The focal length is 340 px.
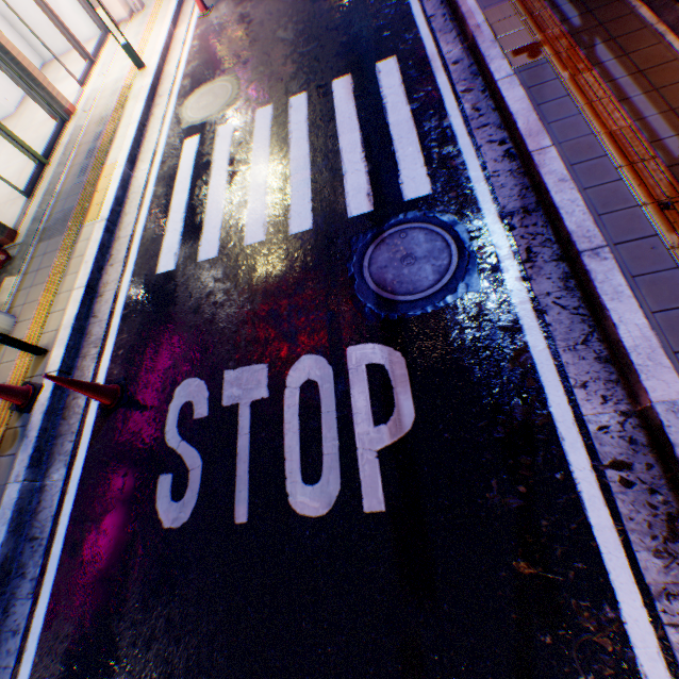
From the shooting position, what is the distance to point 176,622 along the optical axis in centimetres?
301

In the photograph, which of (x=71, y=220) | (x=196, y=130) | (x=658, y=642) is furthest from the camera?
(x=196, y=130)

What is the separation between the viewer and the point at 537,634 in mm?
2278

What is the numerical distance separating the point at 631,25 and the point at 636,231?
3.01 metres

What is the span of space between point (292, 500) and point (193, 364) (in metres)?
2.07

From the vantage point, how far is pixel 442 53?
517 centimetres

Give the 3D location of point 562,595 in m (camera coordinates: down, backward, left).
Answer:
(1.74, -2.32, -1.52)

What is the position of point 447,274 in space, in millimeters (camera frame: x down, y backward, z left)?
(-694, -3605, -1143)

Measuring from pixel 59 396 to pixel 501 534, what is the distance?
535cm

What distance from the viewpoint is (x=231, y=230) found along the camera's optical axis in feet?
16.4

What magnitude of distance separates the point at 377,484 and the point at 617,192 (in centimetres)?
348

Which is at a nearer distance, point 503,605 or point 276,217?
point 503,605

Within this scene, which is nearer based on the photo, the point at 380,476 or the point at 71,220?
the point at 380,476

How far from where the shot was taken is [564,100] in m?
3.81

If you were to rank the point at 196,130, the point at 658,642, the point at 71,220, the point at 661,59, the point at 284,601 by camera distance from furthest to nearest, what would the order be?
the point at 196,130 > the point at 71,220 > the point at 661,59 > the point at 284,601 > the point at 658,642

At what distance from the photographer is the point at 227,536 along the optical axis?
318cm

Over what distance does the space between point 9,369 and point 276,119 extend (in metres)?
5.67

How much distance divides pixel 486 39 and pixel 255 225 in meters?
4.05

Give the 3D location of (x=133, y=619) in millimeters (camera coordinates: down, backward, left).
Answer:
(2579, -3134, 1895)

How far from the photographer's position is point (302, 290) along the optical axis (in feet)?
13.5

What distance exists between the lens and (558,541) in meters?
2.44

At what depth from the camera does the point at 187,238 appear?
5238mm

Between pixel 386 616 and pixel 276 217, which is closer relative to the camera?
pixel 386 616
